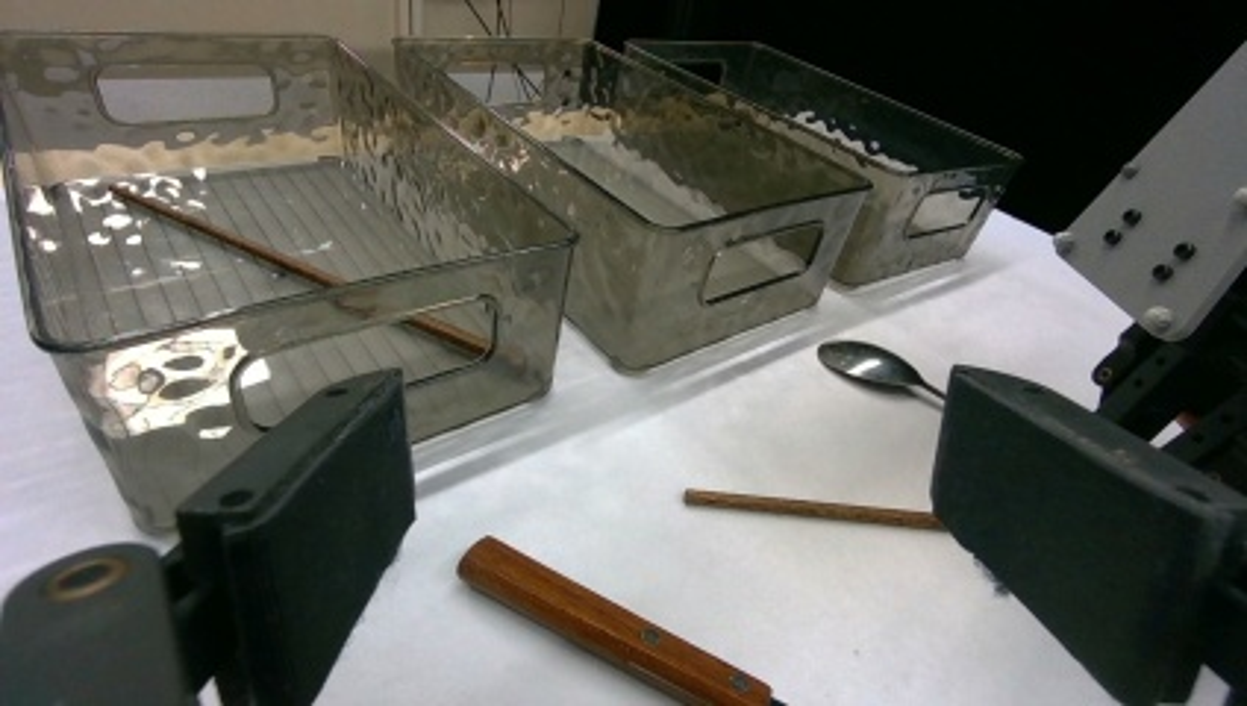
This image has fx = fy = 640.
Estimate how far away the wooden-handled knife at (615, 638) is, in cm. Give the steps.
Actual size ≈ 1.5 cm
Opposite edges: (605, 658), (630, 612)
Size in pixels = sqrt((630 - 605)^2 + (658 - 612)^2) = 52 px
Depth = focal length * actual size / size in pixels = 640 * 1.5 / 52 = 18.5 cm
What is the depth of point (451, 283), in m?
0.20
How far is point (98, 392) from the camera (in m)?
0.16
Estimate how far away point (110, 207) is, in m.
0.33
